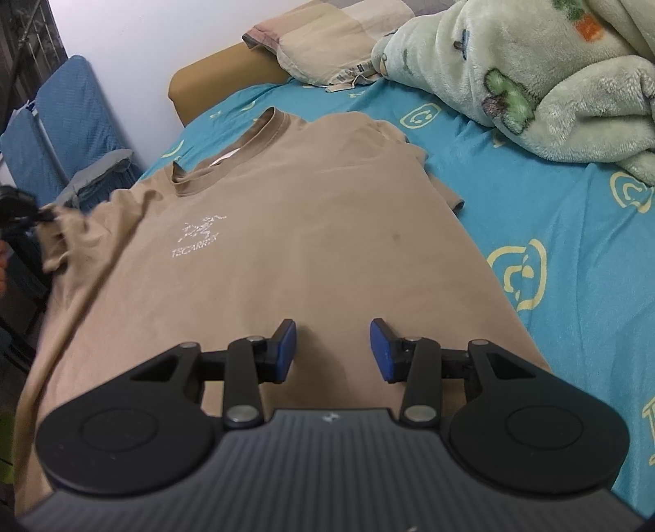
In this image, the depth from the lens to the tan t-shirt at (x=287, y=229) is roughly 24.0 centimeters.
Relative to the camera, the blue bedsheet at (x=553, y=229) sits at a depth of 20.3 centimeters.
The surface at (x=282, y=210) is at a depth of 26.2 centimeters.
